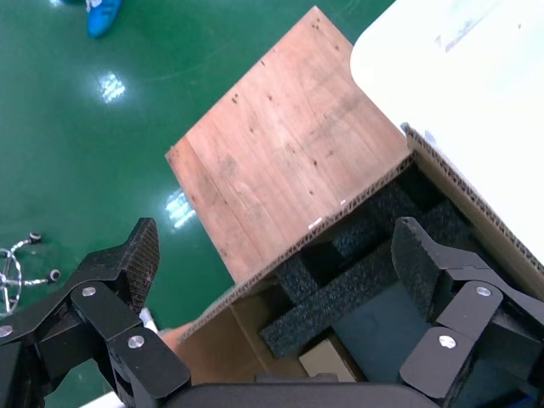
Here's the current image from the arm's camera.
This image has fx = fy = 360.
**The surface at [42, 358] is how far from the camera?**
91mm.

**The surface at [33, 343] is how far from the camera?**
88mm.

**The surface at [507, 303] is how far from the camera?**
109mm.

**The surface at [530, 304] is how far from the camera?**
106mm.

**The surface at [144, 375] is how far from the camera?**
75mm.

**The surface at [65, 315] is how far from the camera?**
99mm.

